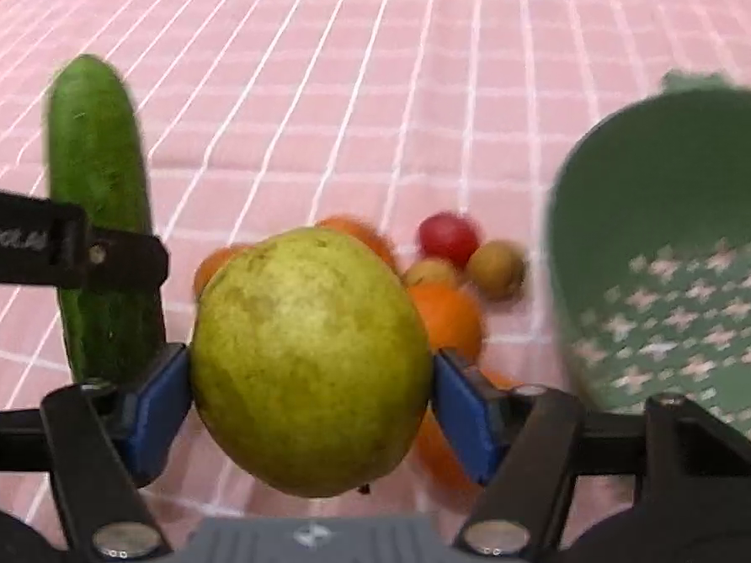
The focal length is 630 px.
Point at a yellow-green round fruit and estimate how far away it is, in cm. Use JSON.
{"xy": [311, 357], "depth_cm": 11.3}
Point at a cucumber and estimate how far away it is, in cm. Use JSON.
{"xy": [95, 156], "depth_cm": 20.1}
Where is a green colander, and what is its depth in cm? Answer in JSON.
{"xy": [745, 254], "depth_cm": 25.5}
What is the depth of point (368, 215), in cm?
33.0
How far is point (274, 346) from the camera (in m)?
0.114
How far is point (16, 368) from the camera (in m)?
0.292
